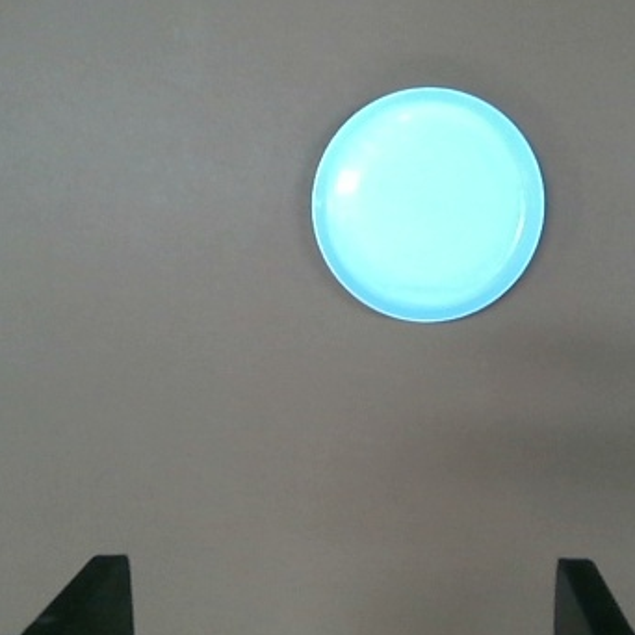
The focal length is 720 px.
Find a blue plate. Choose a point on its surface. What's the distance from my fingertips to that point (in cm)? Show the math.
Where the fingertips would meet: at (343, 599), depth: about 16.4 cm
Blue plate: at (429, 184), depth: about 58.7 cm
Ahead = object depth - fingertip depth = 58.7 - 16.4 = 42.3 cm
Right of the fingertips: about 4.4 cm
Down from the fingertips: about -17.8 cm
Total distance = sqrt(ahead^2 + right^2 + down^2) = sqrt(42.3^2 + 4.4^2 + (-17.8)^2) = 46.1 cm
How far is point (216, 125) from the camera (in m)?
0.589
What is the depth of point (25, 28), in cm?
58.1
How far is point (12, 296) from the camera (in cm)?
60.9
